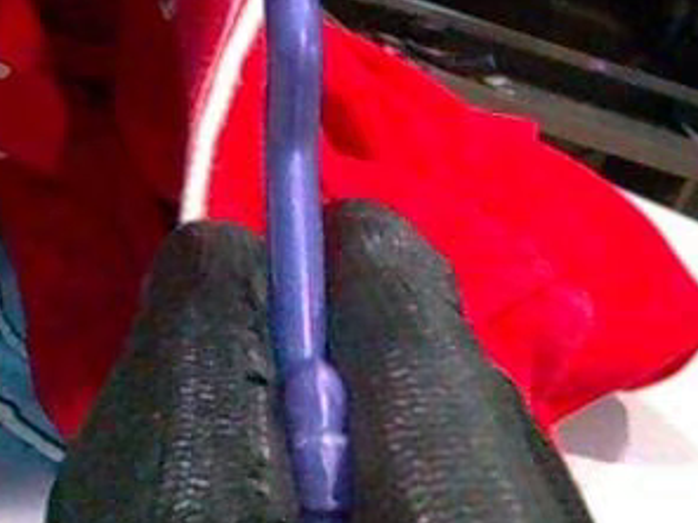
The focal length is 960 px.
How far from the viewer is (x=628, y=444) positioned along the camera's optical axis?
36.4 centimetres

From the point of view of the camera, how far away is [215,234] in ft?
0.265

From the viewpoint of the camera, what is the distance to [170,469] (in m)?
0.061

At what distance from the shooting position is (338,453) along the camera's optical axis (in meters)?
0.070

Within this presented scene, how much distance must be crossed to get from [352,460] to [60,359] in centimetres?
16.9

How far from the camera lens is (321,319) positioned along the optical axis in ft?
0.252

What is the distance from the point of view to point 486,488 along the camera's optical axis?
62 millimetres

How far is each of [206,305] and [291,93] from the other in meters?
0.022

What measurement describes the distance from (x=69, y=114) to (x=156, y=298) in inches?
4.93

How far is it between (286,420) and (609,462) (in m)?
0.296

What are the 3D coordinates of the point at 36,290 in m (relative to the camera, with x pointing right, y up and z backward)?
(-0.073, -0.007, -0.216)

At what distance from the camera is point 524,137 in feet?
1.144

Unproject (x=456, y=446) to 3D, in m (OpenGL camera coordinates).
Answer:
(0.007, -0.012, -0.064)

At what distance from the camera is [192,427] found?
2.49 inches

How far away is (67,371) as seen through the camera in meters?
0.223

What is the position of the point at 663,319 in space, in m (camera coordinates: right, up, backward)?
(0.101, -0.018, -0.336)
